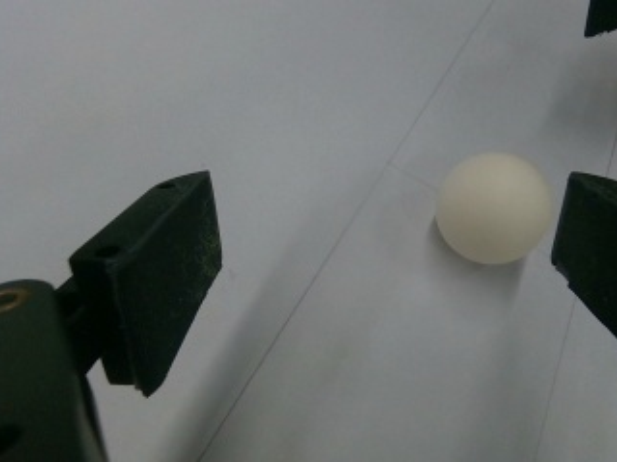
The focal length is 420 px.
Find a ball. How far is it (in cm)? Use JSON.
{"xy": [496, 206], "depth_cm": 13.4}
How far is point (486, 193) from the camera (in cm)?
13.5
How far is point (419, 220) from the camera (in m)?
0.168
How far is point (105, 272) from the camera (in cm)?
6.4
